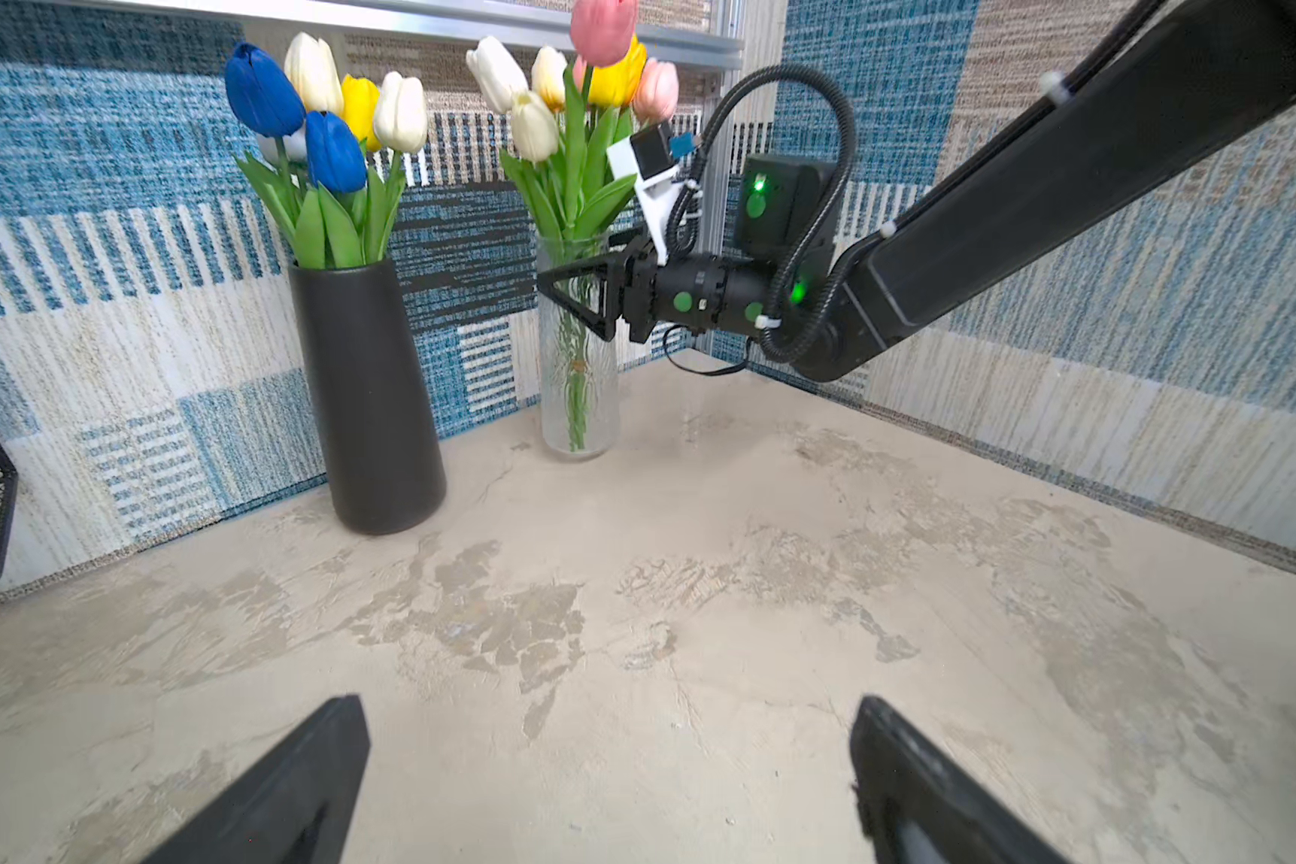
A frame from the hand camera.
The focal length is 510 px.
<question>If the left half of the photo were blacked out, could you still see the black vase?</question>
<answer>no</answer>
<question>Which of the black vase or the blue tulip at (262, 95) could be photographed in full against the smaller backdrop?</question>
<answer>the blue tulip</answer>
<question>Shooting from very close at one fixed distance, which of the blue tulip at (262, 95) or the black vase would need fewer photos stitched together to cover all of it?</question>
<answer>the blue tulip</answer>
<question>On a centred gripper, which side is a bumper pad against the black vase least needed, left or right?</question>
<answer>right</answer>
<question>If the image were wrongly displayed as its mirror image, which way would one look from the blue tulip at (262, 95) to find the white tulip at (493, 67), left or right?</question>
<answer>left</answer>
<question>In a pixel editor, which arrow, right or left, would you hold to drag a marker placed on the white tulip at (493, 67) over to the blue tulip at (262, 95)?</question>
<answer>left</answer>
